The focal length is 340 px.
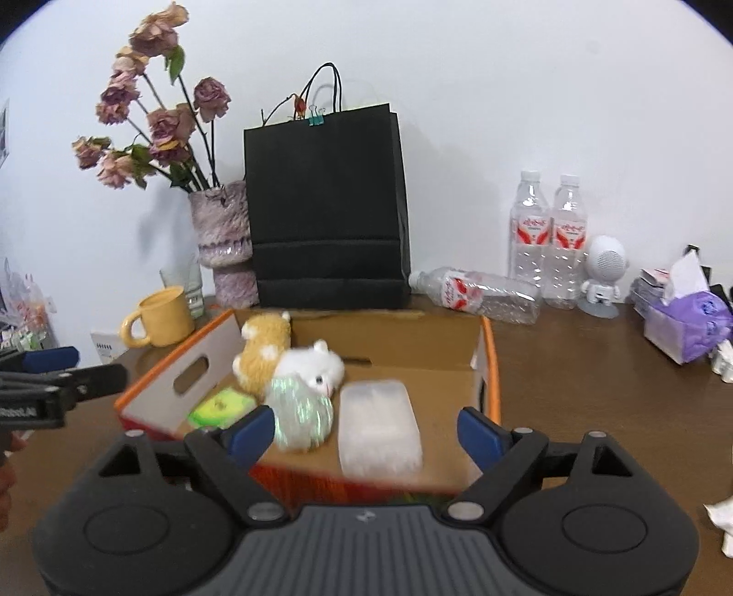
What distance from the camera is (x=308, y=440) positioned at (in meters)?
0.276

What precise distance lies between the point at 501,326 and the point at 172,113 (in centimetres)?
59.7

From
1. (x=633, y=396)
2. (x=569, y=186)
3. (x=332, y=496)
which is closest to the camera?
(x=332, y=496)

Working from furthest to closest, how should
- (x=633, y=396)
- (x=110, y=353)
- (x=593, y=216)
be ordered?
(x=110, y=353) → (x=593, y=216) → (x=633, y=396)

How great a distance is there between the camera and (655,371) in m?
0.331

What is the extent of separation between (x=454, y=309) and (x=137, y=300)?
887 mm

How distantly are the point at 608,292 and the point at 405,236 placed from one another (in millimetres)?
367

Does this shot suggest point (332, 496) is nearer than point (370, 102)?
Yes

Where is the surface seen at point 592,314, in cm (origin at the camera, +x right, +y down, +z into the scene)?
(37.9, -2.8, 48.4)

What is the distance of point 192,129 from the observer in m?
0.419

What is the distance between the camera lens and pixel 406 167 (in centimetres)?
53.2

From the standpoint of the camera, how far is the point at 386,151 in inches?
16.63

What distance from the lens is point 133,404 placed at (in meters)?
0.275

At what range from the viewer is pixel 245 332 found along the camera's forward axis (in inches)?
14.86

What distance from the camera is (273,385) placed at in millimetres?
284

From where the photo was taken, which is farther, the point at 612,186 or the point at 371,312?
the point at 612,186

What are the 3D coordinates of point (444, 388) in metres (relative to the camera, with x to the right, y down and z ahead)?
(0.084, 0.063, 0.365)

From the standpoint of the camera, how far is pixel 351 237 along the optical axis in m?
0.498

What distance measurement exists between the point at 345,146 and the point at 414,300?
278 millimetres

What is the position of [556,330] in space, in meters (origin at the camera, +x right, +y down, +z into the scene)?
(0.283, 0.000, 0.455)

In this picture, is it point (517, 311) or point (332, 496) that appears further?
point (517, 311)

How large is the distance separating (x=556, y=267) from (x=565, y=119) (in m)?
0.258

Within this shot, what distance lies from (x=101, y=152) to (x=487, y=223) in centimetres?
74.8
